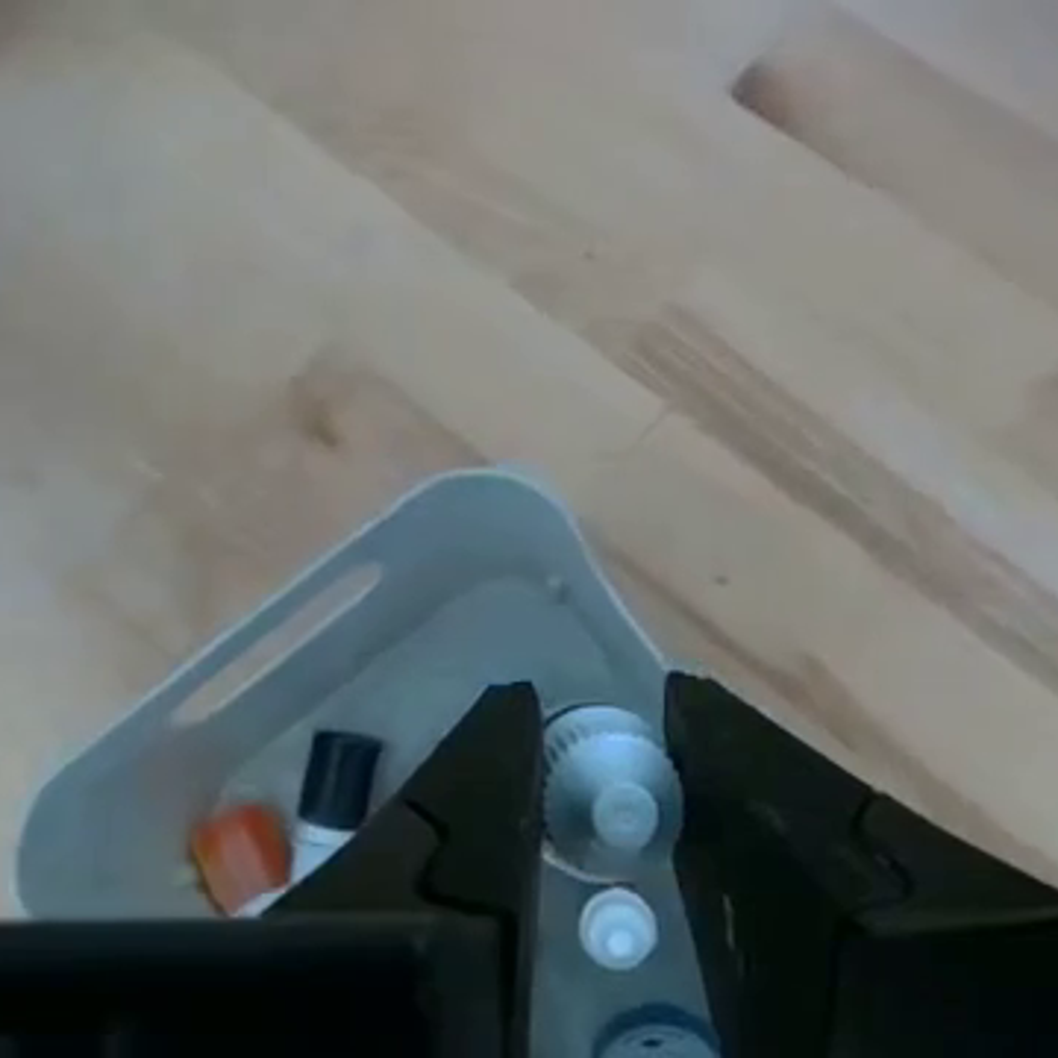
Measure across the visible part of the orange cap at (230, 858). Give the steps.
Actual size ≈ 2.5 cm
Edges: (198, 875), (287, 831)
Size in the image = √((287 − 198)² + (875 − 831)²) = 99 px
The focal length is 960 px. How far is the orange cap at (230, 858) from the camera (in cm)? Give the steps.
Distance from the camera = focal length × actual size ÷ size in the image = 960 × 2.5 ÷ 99 = 24.2 cm
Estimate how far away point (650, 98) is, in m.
0.30
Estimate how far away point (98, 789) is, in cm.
20.9
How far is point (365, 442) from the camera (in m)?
0.29
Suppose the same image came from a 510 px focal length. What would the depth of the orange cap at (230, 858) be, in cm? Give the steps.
Distance from the camera = focal length × actual size ÷ size in the image = 510 × 2.5 ÷ 99 = 12.9 cm
